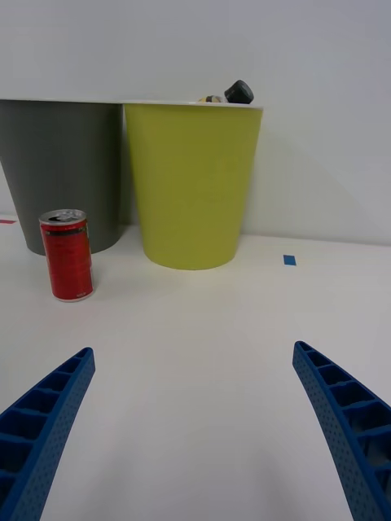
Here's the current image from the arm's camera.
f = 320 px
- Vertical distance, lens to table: 22.9 cm
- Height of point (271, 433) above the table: 0.0 cm
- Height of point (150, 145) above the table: 17.9 cm
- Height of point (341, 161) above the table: 15.0 cm
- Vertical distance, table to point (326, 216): 4.8 cm
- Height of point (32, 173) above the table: 13.5 cm
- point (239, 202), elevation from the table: 10.1 cm
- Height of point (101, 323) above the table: 0.0 cm
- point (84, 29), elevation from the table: 33.5 cm
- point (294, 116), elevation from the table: 21.7 cm
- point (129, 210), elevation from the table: 2.9 cm
